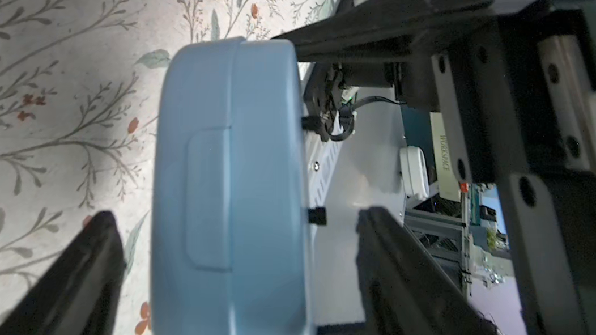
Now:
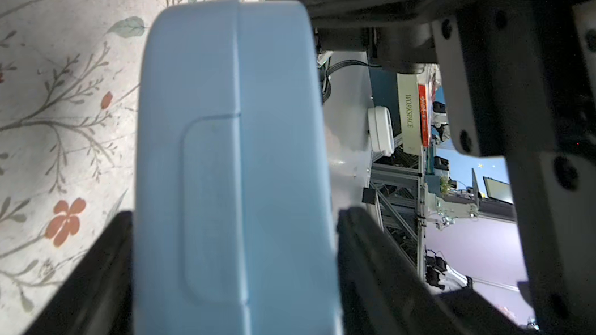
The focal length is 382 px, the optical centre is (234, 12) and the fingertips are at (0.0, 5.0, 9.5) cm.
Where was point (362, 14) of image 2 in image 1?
[359, 50]
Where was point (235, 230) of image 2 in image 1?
[223, 214]
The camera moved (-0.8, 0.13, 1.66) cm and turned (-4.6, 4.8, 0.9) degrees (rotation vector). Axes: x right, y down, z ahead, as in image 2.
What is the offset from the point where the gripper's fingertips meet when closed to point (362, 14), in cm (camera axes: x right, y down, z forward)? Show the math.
Same point in image 1: (359, 50)
Lens distortion: small
With the camera's turn undone = (359, 50) rotated by (4.6, -4.8, -0.9) degrees = (324, 17)
Shift in x = 324 - 362 = -38 px
Pixels from centre = 324 - 234 = 90 px
Depth = (focal length * move right - pixels from centre * move ahead) / shift = (382 * (-0.8) - 90 * 1.66) / (-38) = (-305.6 - 149.4) / (-38) = -455 / (-38) = 12.0 cm
Right of the camera = (x - centre x) * depth / focal length = (362 - 234) * 12.0 / 382 = 4.0 cm
Down from the camera = (y - centre y) * depth / focal length = (14 - 12) * 12.0 / 382 = 0.1 cm
Offset = (right, down, depth) - fingertips = (4.0, 0.1, 12.0) - (0.0, 5.0, 9.5) = (4.0, -4.9, 2.5) cm
Is that point where the fingertips would close? no
